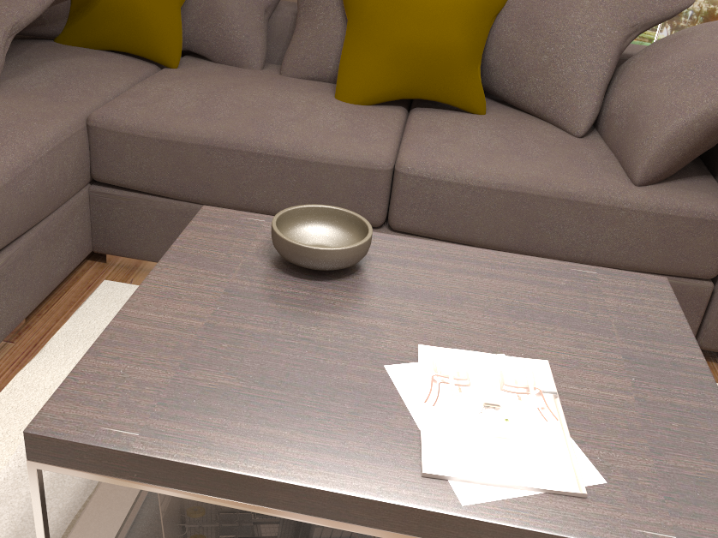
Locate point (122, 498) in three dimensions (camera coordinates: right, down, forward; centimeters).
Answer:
(-44, 42, 139)

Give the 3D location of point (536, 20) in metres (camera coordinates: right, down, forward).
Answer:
(0.62, -0.87, 2.67)

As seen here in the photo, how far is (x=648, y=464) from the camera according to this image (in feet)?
3.96

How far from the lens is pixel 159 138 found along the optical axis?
2363 millimetres

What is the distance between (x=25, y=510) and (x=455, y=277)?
1083mm

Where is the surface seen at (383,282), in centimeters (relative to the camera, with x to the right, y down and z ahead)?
(5, 3, 162)

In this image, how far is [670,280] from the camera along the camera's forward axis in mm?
2372

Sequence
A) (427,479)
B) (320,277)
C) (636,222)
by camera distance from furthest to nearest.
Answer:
(636,222)
(320,277)
(427,479)

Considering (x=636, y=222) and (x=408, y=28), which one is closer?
(x=636, y=222)

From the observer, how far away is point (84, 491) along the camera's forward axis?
5.69 ft

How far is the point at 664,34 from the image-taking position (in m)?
3.44

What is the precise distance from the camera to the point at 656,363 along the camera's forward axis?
146 centimetres

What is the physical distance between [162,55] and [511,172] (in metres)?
1.48

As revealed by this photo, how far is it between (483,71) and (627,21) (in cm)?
54

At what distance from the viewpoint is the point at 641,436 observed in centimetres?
126

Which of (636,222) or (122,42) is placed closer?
(636,222)

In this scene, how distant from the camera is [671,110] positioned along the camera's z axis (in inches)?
88.7

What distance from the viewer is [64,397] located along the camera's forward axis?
46.6 inches

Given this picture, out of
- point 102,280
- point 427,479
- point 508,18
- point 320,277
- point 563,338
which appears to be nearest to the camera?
point 427,479

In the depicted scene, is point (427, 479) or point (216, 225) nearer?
point (427, 479)

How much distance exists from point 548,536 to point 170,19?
2.51 m

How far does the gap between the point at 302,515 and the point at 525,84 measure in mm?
2016

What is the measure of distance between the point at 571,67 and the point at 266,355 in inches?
68.3
